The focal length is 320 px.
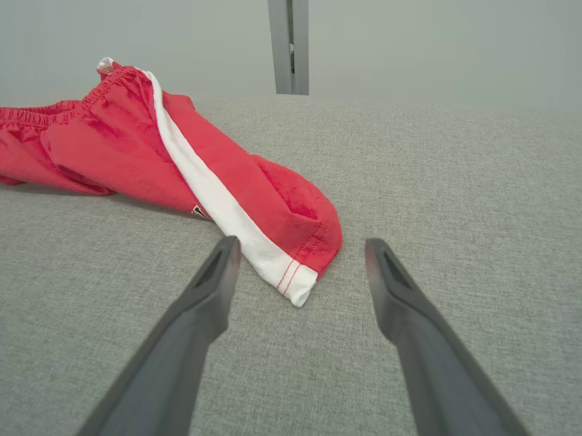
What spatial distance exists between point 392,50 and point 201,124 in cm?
51.3

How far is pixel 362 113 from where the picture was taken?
0.35m

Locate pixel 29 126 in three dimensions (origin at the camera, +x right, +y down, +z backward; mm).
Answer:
(-245, -86, -289)

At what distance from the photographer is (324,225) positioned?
18.3 centimetres

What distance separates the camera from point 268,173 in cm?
22.4

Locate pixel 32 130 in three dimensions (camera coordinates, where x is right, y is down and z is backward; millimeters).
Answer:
(-241, -82, -287)

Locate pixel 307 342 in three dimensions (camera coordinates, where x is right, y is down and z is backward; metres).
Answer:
(0.008, 0.063, -0.158)

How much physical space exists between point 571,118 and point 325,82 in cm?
46.5

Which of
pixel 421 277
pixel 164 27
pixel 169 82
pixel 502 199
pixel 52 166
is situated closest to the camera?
pixel 421 277

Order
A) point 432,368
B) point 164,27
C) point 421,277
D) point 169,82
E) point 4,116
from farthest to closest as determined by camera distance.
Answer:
point 169,82 → point 164,27 → point 4,116 → point 421,277 → point 432,368

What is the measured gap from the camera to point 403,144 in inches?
11.34

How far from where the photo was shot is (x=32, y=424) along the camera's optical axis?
143 millimetres

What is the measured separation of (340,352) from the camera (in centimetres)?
15.5

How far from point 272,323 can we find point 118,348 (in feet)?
0.27

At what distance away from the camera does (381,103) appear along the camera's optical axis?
0.38 meters

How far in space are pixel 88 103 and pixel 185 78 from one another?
1.650ft

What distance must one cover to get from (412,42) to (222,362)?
2.195ft

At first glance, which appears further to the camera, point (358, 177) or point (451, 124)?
point (451, 124)

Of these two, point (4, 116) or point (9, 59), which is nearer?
point (4, 116)

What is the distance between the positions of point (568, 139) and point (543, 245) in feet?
0.58

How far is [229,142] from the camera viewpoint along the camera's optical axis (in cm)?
25.1

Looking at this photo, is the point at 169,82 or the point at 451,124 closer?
the point at 451,124

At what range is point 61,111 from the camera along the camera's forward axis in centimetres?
31.5
